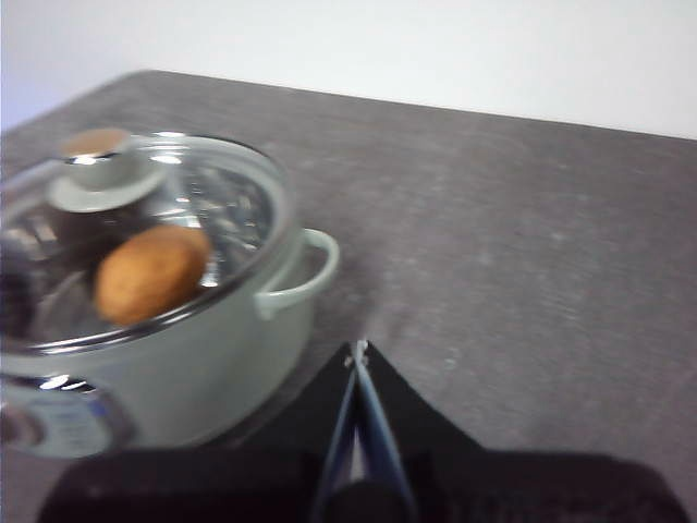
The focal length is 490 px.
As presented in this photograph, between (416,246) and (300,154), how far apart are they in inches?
10.05

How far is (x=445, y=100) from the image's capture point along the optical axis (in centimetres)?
76.4

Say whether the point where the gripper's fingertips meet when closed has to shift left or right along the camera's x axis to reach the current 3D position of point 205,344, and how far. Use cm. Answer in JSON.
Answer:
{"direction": "left", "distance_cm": 8.9}

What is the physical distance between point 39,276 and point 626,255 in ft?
1.740

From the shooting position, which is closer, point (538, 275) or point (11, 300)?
point (11, 300)

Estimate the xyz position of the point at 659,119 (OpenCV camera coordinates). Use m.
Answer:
(0.403, -0.188, 0.659)

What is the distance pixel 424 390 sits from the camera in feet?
1.261

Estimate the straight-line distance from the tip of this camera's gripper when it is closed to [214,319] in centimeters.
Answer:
17.3

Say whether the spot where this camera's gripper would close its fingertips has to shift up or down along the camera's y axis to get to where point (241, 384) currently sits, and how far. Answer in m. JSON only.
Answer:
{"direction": "down", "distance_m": 0.056}

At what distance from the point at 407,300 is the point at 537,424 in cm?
15.5

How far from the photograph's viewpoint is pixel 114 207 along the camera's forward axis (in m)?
0.306

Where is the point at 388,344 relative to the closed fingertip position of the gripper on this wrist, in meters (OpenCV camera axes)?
(0.027, 0.047, 0.287)

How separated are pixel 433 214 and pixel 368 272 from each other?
0.402 feet

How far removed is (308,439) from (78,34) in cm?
115.7

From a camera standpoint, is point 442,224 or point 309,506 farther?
point 442,224

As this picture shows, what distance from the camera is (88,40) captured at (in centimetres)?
98.0

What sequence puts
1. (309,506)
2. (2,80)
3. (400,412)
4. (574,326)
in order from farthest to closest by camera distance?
(2,80) > (574,326) > (400,412) > (309,506)

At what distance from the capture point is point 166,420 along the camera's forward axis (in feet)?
0.999

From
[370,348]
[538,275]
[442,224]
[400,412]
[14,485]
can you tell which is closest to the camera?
[400,412]

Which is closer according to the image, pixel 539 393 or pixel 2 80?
pixel 539 393

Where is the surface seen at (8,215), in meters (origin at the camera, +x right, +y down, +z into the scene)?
(-0.271, -0.035, 0.382)

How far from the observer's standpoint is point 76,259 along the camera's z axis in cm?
41.8

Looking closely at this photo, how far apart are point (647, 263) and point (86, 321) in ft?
1.667

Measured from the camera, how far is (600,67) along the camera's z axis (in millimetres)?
649

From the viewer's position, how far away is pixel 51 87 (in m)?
1.110

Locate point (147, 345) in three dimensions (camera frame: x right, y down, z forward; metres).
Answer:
(-0.114, 0.047, 0.269)

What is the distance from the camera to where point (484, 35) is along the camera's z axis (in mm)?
684
